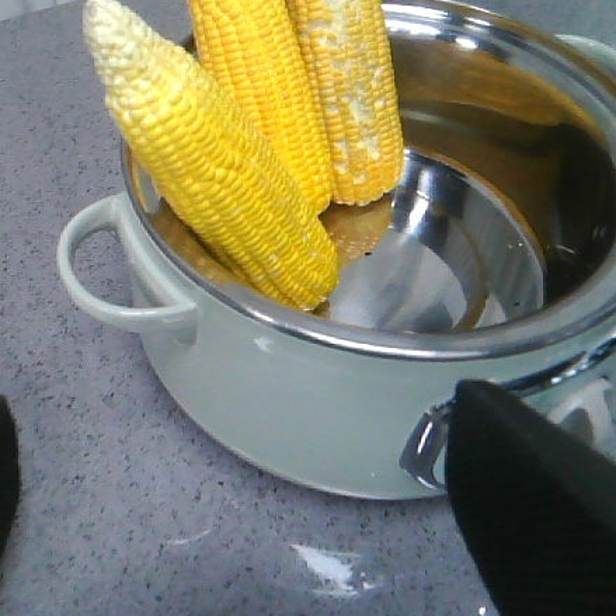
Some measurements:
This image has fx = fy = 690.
Q: Please report the left/right offset of the pot at (501, 268) from the gripper.
A: 0.148 m right
Q: How far forward, along the gripper's axis, is the pot at (501, 268) from the tips of the jaws?
A: approx. 0.240 m
Q: Check the distance from my fingertips to the corn at (213, 169).
A: approx. 0.155 m
